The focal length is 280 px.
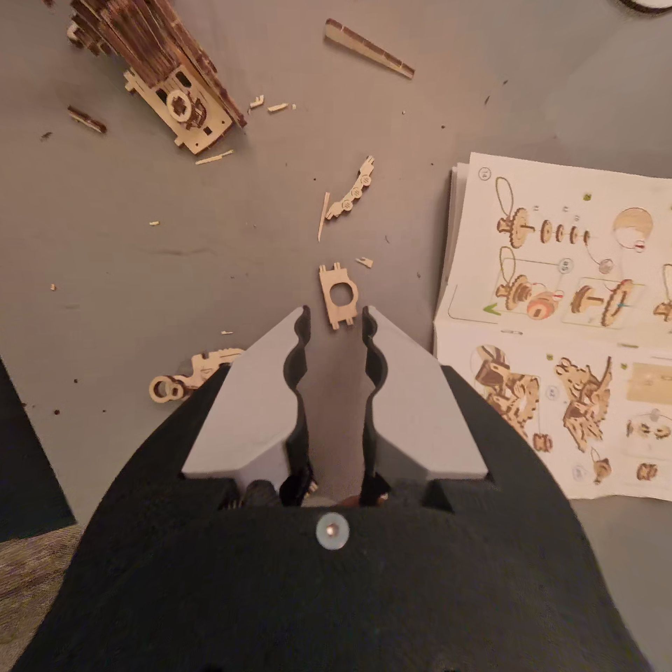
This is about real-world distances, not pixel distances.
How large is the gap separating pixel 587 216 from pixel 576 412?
10.5 cm

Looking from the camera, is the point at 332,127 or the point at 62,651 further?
the point at 332,127

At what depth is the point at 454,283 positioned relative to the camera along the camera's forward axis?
149 mm

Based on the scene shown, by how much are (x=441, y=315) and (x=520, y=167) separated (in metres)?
0.08

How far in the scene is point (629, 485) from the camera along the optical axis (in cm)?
16.2

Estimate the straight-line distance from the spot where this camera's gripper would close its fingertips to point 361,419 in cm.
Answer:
6.3

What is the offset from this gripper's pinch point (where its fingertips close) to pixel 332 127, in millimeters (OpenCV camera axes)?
(-2, -100, 3)

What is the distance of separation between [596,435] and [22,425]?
0.31m

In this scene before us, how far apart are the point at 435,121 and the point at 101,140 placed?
0.18 metres

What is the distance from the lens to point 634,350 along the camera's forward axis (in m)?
0.16

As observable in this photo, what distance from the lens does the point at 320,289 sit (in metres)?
0.16

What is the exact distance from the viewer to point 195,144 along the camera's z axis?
0.15 metres

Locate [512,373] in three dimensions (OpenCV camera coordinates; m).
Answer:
(0.096, 0.020, 0.153)

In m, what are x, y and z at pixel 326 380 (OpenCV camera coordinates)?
(-0.005, 0.025, 0.157)

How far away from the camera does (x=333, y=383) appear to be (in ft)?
0.52

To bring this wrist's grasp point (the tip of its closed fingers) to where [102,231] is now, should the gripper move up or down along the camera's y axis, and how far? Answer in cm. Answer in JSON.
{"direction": "up", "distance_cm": 4.0}

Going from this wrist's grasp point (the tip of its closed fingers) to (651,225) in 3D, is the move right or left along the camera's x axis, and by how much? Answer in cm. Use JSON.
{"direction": "right", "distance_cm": 16.3}

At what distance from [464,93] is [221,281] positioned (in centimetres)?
17.2

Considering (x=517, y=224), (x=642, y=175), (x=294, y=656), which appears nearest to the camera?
(x=294, y=656)

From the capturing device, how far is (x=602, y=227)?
145 millimetres

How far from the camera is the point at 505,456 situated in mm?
66

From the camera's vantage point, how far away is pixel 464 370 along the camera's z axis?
0.15m

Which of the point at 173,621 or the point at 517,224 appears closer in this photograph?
the point at 173,621

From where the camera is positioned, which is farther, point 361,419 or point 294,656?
point 361,419

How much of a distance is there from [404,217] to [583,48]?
144 mm

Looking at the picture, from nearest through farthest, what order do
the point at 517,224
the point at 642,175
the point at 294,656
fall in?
1. the point at 294,656
2. the point at 517,224
3. the point at 642,175

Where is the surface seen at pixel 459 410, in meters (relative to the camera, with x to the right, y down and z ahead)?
(0.034, 0.021, 0.078)
